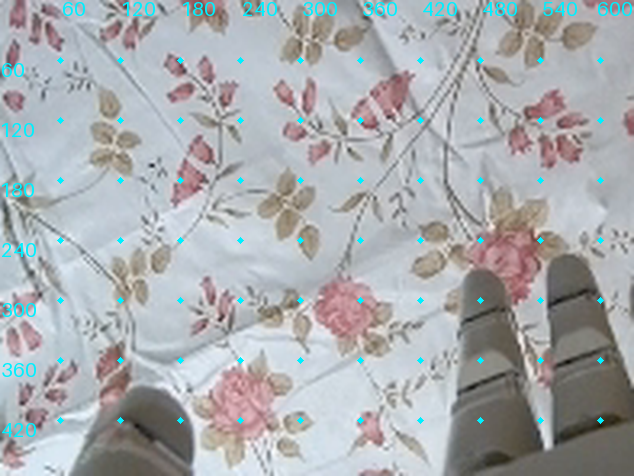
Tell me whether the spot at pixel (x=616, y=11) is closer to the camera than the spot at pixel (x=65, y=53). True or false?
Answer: True
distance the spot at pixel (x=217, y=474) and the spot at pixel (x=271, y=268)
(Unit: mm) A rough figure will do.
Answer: Roughly 162 millimeters
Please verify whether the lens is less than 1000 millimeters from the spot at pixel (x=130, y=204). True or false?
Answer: True
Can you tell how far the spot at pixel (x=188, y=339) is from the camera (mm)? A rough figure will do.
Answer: Roughly 634 millimeters
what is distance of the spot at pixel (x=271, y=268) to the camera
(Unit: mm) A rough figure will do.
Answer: Roughly 601 millimeters
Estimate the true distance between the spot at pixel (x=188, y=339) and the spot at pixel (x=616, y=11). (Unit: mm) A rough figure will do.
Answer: Roughly 415 millimeters
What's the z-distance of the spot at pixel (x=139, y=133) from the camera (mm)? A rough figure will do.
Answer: Roughly 663 millimeters
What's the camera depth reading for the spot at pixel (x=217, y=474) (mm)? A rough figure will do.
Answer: Roughly 619 millimeters
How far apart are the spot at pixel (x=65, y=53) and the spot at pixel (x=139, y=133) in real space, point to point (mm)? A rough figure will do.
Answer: Roughly 95 millimeters
